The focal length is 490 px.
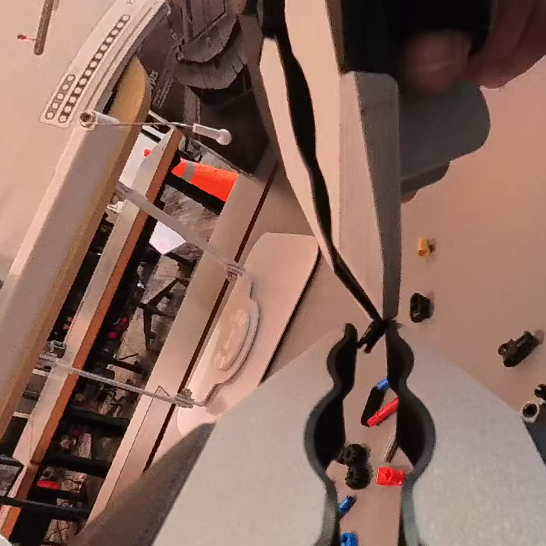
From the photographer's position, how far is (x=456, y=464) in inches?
2.96

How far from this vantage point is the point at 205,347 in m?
0.552

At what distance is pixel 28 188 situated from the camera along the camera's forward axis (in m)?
0.399

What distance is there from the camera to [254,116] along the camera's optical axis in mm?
687

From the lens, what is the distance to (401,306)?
0.917ft

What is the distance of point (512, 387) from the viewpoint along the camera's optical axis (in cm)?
18.4

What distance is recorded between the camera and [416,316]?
253 mm

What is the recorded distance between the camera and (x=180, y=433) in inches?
20.55

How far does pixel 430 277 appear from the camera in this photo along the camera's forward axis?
0.268 meters

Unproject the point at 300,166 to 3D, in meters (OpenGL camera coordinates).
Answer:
(0.011, 0.032, -0.168)
